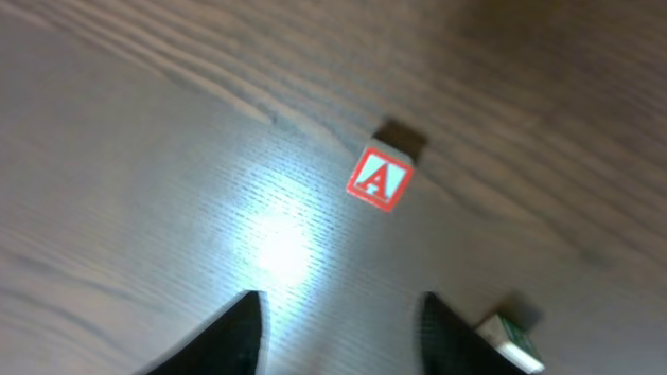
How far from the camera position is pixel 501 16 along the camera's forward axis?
188 millimetres

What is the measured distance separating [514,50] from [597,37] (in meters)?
0.04

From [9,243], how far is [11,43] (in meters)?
0.16

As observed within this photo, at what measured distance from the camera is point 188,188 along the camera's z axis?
0.25 metres

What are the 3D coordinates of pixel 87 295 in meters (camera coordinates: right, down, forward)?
(-0.211, 0.092, 0.295)

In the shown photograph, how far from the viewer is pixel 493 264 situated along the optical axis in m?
0.23

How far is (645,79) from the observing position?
0.613 feet

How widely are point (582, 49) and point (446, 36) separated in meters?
0.07

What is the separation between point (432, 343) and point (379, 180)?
0.12 m

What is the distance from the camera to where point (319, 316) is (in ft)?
0.87

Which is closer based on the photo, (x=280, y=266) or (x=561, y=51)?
(x=561, y=51)

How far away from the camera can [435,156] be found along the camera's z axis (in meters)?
0.22

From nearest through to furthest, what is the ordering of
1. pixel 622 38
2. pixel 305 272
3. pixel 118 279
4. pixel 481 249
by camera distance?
1. pixel 622 38
2. pixel 481 249
3. pixel 305 272
4. pixel 118 279

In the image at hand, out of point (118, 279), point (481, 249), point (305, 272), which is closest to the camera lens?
point (481, 249)

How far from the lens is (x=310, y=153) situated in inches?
8.96

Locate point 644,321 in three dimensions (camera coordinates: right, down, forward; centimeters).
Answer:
(21.1, 9.1, 22.8)

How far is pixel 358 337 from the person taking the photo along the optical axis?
0.27 metres

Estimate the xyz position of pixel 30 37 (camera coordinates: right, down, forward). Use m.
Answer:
(-0.205, -0.101, 0.234)

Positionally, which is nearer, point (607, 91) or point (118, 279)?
point (607, 91)

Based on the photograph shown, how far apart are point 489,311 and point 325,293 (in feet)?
0.39

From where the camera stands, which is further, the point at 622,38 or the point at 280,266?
the point at 280,266

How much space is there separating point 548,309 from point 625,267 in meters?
0.06

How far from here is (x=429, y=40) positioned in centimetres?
19.7
